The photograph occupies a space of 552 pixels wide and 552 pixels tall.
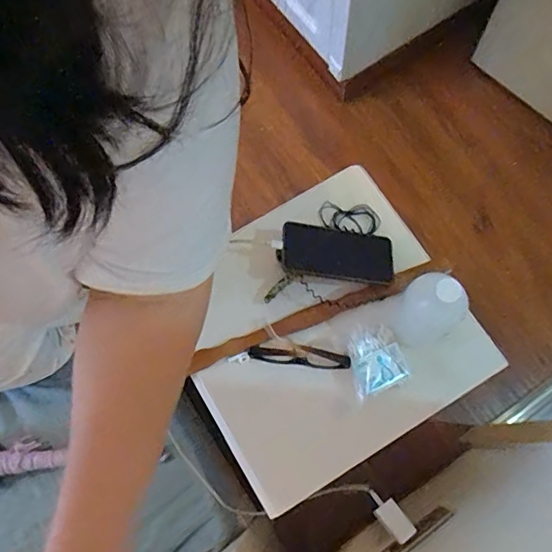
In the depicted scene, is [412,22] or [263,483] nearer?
[263,483]

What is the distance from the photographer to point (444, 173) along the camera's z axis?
4.602 ft

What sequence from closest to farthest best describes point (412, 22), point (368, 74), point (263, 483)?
1. point (263, 483)
2. point (412, 22)
3. point (368, 74)

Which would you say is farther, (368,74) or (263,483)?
(368,74)

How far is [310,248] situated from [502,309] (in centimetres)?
76.8

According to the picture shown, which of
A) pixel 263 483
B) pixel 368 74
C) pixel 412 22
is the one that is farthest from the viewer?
pixel 368 74

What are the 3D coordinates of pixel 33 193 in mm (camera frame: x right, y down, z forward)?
(-92, -31, 197)

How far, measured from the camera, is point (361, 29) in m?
1.317

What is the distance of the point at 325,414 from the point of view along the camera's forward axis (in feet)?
2.414

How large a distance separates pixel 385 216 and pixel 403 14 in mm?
759

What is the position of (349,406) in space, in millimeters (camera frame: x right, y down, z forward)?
(104, 184, 738)

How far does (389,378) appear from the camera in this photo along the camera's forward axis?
694 mm

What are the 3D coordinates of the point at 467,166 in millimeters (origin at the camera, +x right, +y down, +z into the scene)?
(510, -292, 1392)

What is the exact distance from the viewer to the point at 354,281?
0.733 m

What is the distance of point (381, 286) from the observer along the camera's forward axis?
0.737 m

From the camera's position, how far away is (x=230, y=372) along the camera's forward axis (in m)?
0.729

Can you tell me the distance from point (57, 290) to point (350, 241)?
515mm

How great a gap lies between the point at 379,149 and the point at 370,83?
17.7 centimetres

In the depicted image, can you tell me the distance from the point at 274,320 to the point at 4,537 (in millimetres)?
526

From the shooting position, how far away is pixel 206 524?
0.738 metres

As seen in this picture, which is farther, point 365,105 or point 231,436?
point 365,105

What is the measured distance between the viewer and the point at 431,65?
1.413 m

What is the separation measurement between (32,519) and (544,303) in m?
1.158
